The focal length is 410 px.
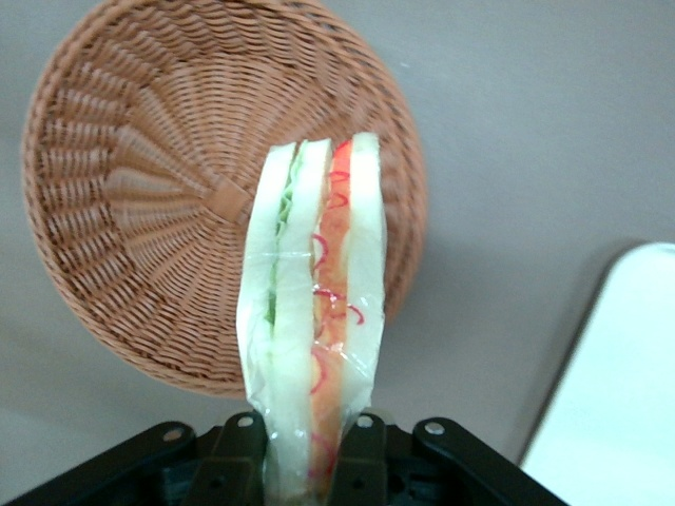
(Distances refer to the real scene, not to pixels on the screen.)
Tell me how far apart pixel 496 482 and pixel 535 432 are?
307 millimetres

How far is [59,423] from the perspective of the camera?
16.22 inches

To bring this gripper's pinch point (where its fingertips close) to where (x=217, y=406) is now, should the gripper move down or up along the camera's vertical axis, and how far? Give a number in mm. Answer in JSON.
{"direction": "down", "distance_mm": 87}

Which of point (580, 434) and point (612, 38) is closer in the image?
point (612, 38)

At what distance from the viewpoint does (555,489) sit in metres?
0.357

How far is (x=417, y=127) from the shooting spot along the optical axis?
30.5 cm

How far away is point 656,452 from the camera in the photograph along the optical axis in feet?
1.111

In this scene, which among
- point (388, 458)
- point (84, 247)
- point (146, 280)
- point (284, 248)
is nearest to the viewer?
point (388, 458)

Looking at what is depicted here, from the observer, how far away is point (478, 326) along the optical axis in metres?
0.335

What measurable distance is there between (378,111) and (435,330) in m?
0.182

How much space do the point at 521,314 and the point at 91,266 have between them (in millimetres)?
349

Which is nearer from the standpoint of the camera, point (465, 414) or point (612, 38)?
point (612, 38)

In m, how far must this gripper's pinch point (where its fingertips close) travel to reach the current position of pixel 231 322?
0.201

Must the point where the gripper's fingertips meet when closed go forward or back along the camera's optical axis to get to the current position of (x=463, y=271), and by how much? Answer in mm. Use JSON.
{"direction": "forward", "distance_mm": 162}

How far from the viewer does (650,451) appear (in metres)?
0.339

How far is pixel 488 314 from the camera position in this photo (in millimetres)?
332

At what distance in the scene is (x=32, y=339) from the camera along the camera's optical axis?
39.4 centimetres

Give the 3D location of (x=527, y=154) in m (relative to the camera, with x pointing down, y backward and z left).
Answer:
(-0.077, -0.300, -0.138)

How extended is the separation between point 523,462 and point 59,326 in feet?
1.451

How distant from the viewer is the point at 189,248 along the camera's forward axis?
1.114ft

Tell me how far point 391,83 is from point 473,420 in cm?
28.1

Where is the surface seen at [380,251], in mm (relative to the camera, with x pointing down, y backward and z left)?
(-2, -135, -13)

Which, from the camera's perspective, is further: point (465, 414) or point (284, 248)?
point (465, 414)

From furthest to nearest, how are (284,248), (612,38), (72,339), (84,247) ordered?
(72,339) → (84,247) → (612,38) → (284,248)

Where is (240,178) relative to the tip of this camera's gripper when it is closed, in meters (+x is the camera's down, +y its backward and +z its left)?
(-0.115, -0.154, 0.065)

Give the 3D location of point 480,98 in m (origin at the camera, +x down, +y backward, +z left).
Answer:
(-0.116, -0.296, -0.102)

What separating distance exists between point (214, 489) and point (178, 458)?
0.090ft
